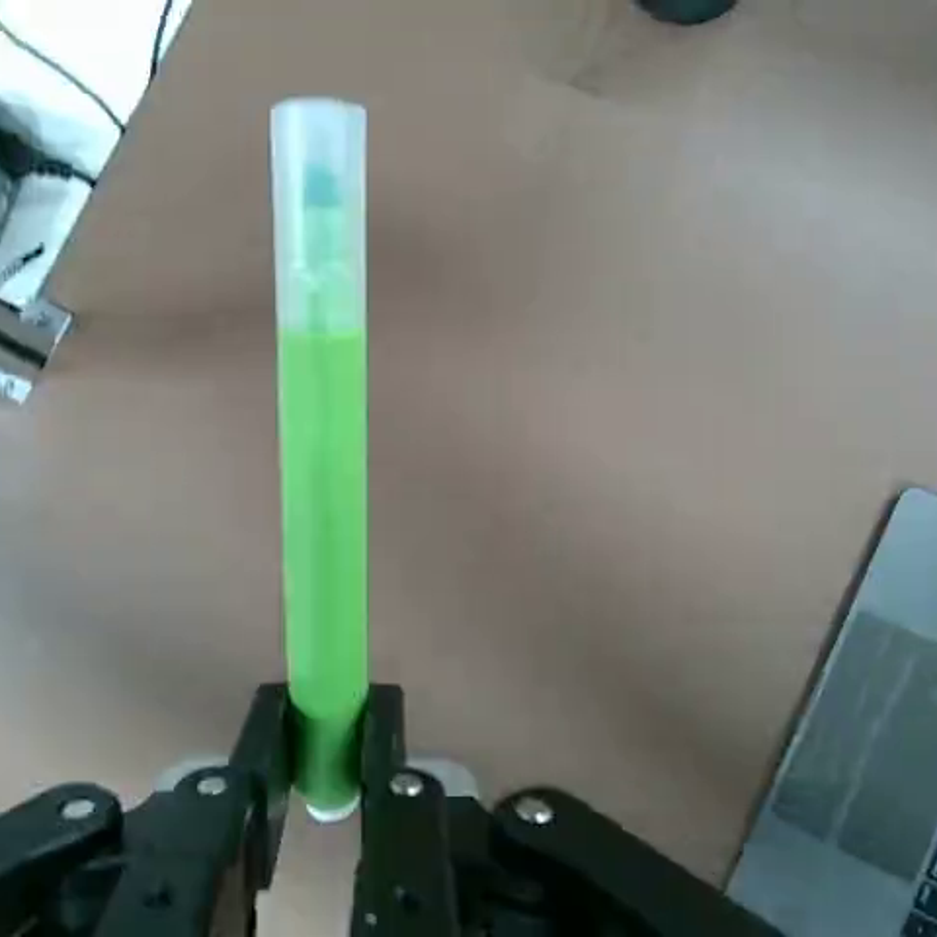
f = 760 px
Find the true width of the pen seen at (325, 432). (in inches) Looks like 0.6 in.
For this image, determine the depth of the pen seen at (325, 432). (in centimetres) 12.6 cm, roughly.
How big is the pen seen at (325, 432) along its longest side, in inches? close to 5.0 in
